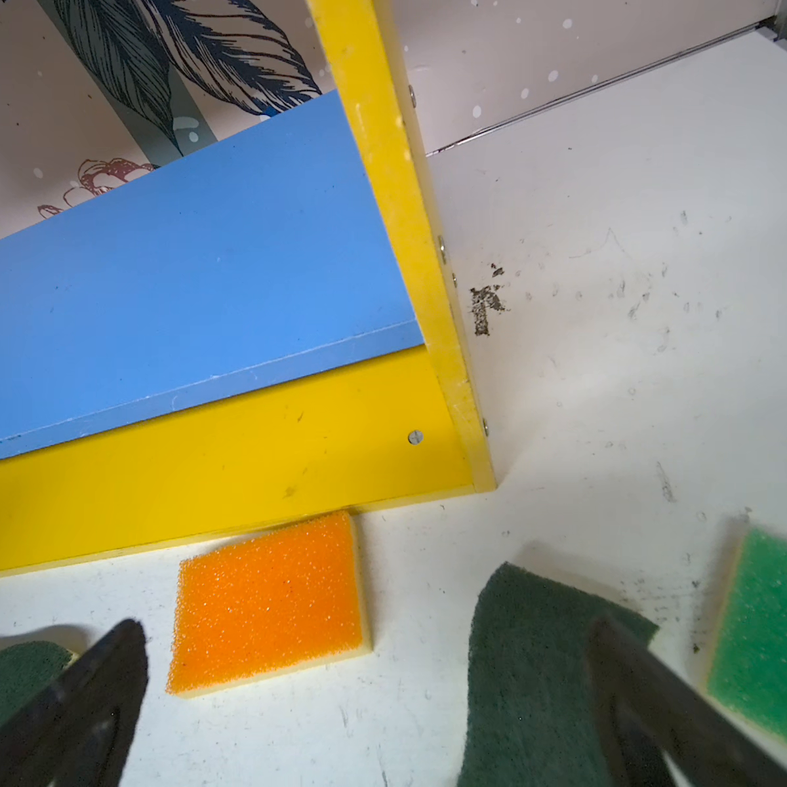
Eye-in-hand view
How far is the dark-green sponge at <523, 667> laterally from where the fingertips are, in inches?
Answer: It comes to 2.6 inches to the right.
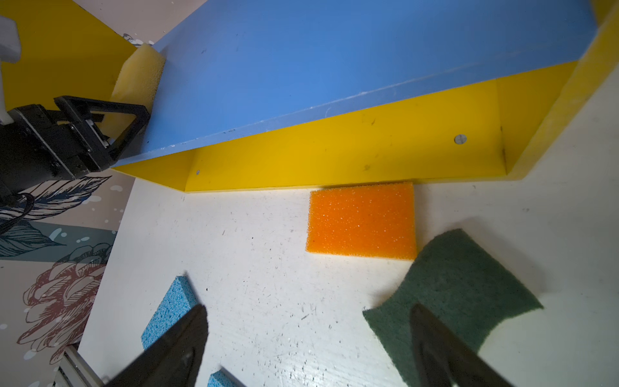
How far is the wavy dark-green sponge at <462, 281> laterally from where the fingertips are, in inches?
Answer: It comes to 4.7 inches to the right.
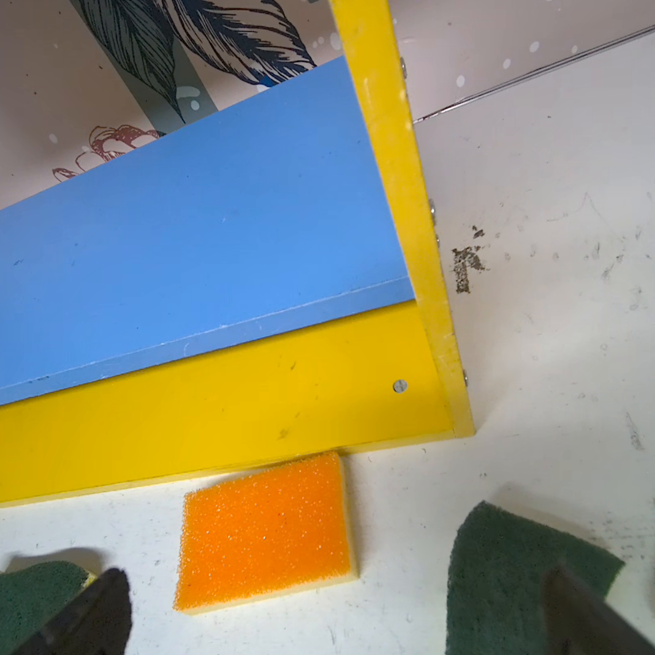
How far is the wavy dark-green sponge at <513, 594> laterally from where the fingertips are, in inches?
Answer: It comes to 3.3 inches to the right.
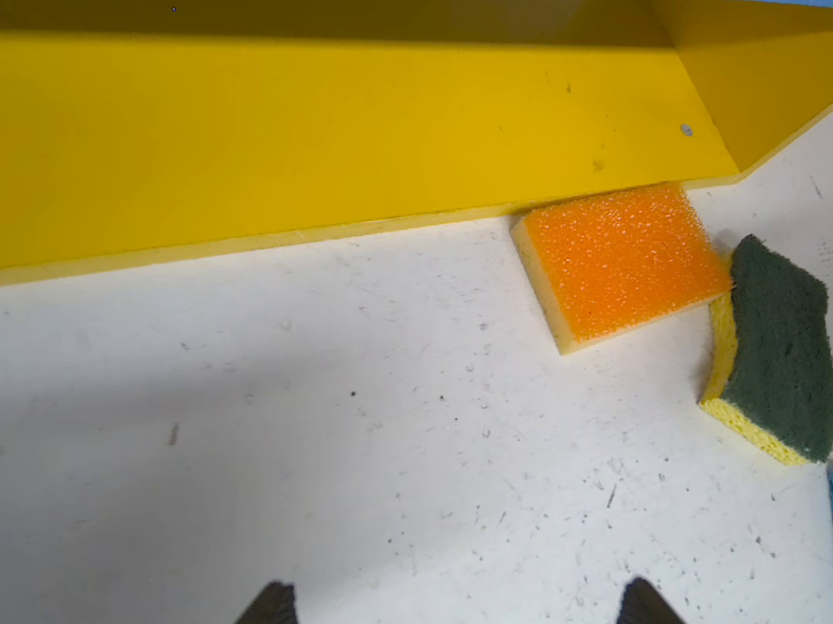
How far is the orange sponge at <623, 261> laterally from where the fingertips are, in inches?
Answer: It comes to 3.6 inches to the right.
